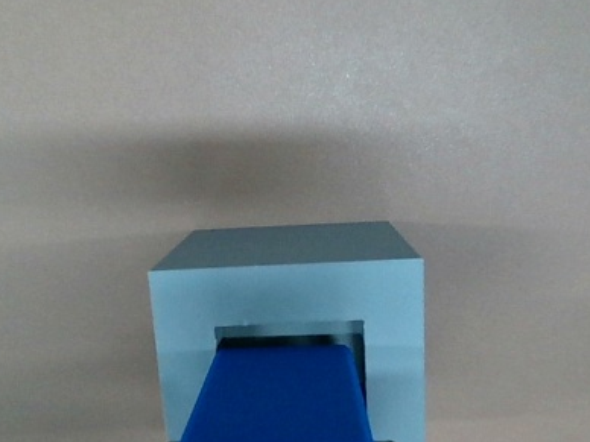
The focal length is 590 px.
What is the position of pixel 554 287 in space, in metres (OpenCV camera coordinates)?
(0.122, 0.031, 0.268)

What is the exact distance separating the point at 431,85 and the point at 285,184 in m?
0.08

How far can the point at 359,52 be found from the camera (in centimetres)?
25.6

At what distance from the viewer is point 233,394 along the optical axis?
15.6cm

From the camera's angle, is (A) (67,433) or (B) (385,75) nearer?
(B) (385,75)

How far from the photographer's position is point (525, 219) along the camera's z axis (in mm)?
264

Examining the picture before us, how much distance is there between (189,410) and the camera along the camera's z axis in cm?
19.6

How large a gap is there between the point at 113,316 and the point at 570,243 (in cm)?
21.5

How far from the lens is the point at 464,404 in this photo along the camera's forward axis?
0.905 ft

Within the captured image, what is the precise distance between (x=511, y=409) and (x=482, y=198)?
10.5 cm

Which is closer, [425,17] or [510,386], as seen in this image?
[425,17]

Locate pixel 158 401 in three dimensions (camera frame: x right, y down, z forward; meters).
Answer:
(-0.065, 0.087, 0.278)

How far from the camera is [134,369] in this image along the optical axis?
0.28 m

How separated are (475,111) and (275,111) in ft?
0.29

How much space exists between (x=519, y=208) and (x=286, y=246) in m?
0.12

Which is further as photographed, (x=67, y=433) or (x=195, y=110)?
(x=67, y=433)

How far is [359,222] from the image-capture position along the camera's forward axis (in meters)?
0.27

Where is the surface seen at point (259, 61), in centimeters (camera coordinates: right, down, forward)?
(-1.5, -6.9, 25.7)

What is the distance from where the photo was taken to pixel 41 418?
0.28 m

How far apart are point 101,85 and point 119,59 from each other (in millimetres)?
14

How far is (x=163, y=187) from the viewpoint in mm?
266
